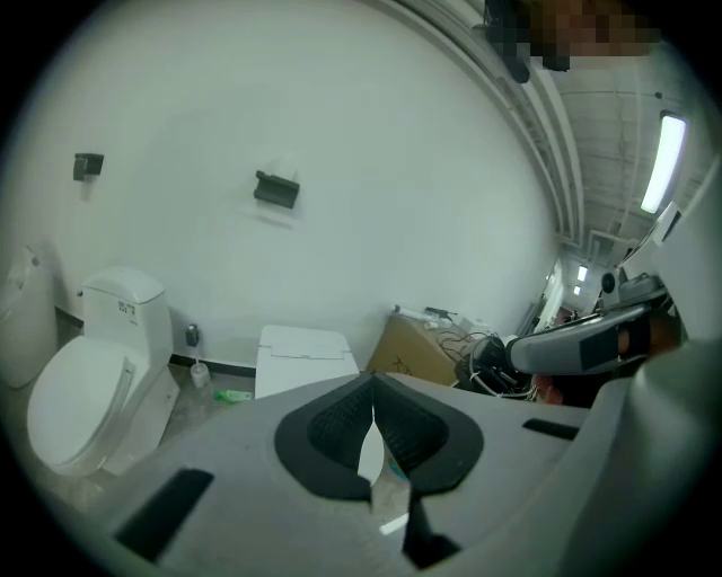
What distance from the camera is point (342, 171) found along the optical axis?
67.3 cm

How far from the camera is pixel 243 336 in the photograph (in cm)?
77.4

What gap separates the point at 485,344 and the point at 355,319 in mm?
723

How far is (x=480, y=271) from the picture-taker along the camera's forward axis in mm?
1326

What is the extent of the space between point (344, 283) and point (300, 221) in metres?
0.376

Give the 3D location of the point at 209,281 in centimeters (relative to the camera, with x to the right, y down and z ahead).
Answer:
(-72.6, -3.6, 61.4)

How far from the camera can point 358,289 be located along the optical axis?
36.81 inches

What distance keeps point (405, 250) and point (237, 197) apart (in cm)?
87.1

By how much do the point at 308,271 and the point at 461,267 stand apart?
1.096 metres

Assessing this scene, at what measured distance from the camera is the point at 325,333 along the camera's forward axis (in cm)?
82.4

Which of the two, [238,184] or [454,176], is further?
[454,176]

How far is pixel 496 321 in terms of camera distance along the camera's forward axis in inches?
75.50

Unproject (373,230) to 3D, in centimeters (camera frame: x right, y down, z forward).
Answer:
(3.1, -29.9, 84.0)

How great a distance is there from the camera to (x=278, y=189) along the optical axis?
0.565 meters

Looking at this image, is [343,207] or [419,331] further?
[419,331]

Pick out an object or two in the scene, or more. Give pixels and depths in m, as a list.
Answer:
- toilet (302, 360): 0.612 m

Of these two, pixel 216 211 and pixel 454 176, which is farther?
pixel 454 176

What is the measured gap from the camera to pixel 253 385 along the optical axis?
82.9 cm
